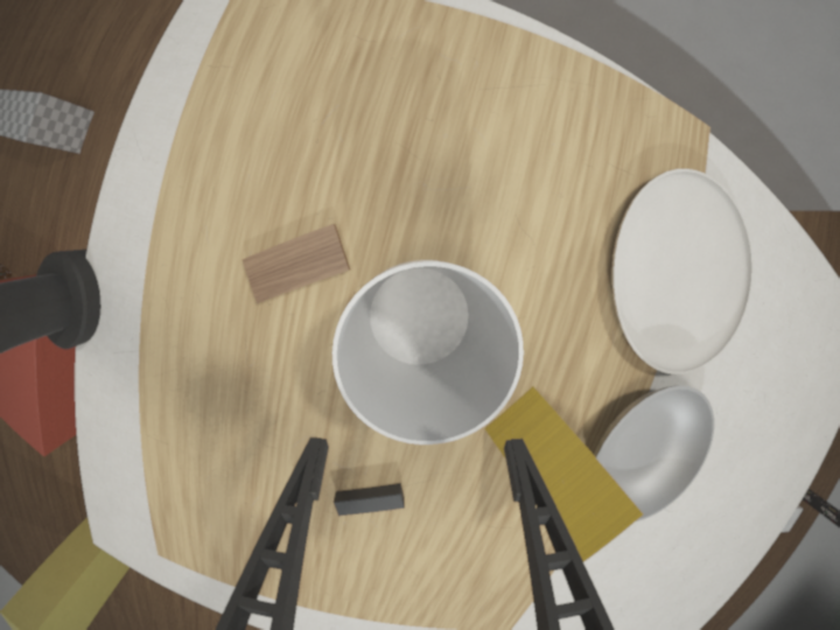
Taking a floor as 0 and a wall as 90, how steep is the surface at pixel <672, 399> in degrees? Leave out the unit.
40
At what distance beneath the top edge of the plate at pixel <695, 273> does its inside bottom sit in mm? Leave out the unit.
12
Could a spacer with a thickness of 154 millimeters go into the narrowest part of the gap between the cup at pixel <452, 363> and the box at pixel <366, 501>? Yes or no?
no
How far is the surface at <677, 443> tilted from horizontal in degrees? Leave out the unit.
32
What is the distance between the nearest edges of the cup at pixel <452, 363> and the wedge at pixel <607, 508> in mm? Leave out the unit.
63
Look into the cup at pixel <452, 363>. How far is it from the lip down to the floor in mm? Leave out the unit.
98
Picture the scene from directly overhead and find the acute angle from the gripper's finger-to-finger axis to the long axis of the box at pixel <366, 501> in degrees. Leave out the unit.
11
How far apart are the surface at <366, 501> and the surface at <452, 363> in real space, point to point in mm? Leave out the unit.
132
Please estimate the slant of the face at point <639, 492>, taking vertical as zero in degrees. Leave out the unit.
49
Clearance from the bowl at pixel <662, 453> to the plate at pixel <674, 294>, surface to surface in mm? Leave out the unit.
12
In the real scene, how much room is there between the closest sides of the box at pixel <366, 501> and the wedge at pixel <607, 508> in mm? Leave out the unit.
82
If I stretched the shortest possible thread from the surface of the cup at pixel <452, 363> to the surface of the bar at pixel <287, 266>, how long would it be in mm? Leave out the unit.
21
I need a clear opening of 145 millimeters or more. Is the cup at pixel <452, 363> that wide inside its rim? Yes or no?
no
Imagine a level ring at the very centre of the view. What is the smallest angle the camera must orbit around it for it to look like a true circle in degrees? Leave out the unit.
11
